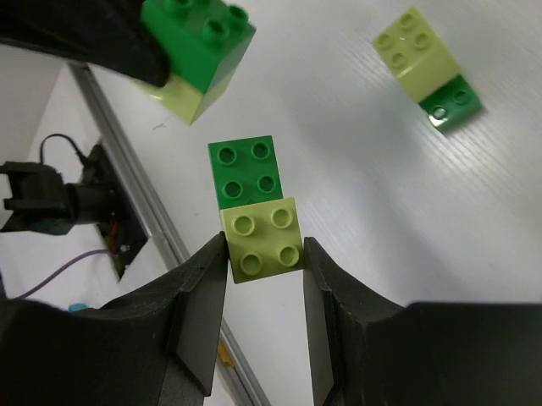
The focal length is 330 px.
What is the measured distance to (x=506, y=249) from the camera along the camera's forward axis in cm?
23.0

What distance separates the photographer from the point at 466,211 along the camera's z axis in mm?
244

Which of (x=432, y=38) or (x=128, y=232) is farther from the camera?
(x=128, y=232)

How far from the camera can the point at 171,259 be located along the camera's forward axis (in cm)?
44.6

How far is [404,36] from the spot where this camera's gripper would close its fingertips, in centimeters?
15.5

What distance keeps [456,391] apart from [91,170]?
1.967 feet

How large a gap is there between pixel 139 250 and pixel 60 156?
301 millimetres

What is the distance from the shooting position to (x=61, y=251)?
2.112 feet

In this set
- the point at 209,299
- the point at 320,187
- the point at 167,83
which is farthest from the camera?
the point at 320,187

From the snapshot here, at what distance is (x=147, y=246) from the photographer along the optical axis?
18.09 inches

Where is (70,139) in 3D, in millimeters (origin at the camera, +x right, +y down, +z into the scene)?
(-336, -100, 533)

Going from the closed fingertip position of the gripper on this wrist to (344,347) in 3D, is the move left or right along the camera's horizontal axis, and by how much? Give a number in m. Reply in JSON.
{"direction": "right", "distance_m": 0.016}

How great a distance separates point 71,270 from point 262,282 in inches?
18.12

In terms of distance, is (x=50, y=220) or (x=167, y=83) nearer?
(x=167, y=83)

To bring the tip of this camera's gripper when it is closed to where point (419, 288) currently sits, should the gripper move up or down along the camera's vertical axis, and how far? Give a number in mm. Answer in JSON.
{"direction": "down", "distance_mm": 51}

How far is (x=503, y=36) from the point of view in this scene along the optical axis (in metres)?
0.228

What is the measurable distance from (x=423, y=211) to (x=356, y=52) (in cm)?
14.8

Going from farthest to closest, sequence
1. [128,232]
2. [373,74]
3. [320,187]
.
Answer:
[128,232] > [320,187] > [373,74]

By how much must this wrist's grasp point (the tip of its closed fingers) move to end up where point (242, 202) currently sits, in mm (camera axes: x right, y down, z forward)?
(-10, -18, 2)

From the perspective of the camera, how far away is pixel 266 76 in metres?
0.347

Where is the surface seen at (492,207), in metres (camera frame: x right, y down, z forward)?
(0.152, 0.005, 0.234)

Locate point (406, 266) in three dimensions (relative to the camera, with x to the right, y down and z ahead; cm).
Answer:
(10.4, 5.4, 27.0)

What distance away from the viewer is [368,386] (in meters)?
0.052

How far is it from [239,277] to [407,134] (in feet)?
0.645

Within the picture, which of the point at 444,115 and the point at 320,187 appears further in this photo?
the point at 320,187

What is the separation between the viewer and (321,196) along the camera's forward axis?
0.313 metres

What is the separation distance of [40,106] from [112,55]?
670mm
